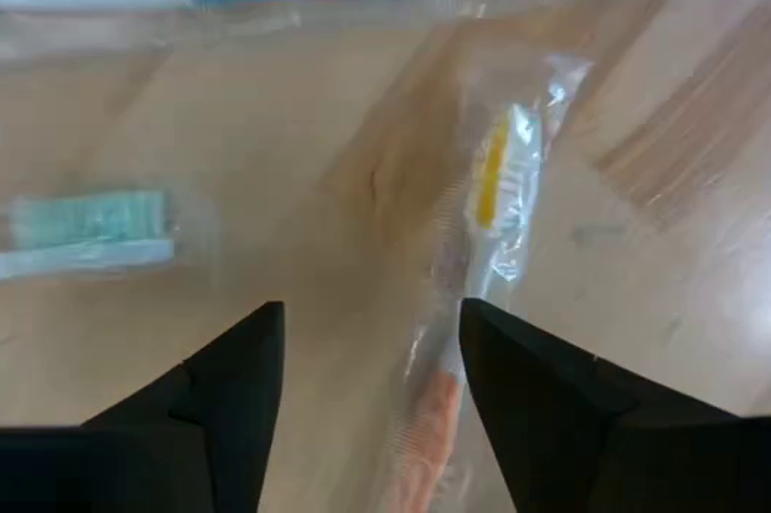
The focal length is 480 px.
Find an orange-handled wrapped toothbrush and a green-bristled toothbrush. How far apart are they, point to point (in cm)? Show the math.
Orange-handled wrapped toothbrush: at (487, 235), depth ≈ 11.7 cm
Green-bristled toothbrush: at (43, 241), depth ≈ 10.3 cm
Offset across the image ≈ 10.0 cm
Depth offset = 11.7 - 10.3 = 1.4 cm
Total distance = √(offset across the image² + depth offset²) = √(10.0² + 1.4²) = 10.1 cm
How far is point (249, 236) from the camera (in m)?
0.110
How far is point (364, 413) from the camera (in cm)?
11.9
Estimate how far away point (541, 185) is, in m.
0.119
